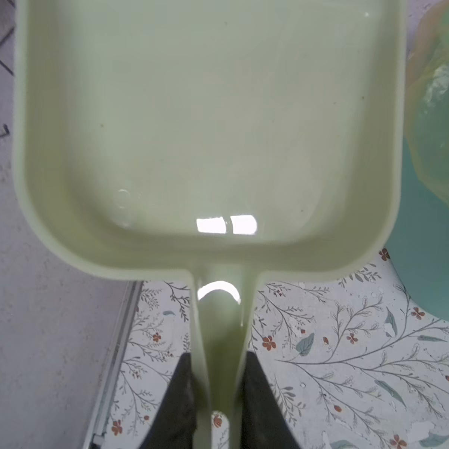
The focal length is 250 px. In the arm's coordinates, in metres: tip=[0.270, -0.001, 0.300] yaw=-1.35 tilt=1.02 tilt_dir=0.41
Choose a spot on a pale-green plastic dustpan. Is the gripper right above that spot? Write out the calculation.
Pale-green plastic dustpan: at (207, 120)
Going straight down, the gripper lands at: (215, 369)
Error right in the image ~ 0.009 m (measured parallel to the ground, though from here the point appears left of the landing spot)
Error up in the image ~ 0.081 m
Image right, in the arm's axes = (cos(yaw), sin(yaw)) = (cos(-1.35), sin(-1.35)) = (0.219, -0.976)
Image up, in the arm's axes = (-sin(yaw), cos(yaw)) = (0.976, 0.219)
Move = error right * image right + error up * image up = 0.009 * (0.219, -0.976) + 0.081 * (0.976, 0.219) = (0.081, 0.009) m
Target = tip + move = (0.270, -0.001) + (0.081, 0.009) = (0.351, 0.008) m
Length of the move = sqrt(0.081**2 + 0.009**2) = 0.081 m
Lined up (within 0.02 m)? 0.081 >= 0.02, so no
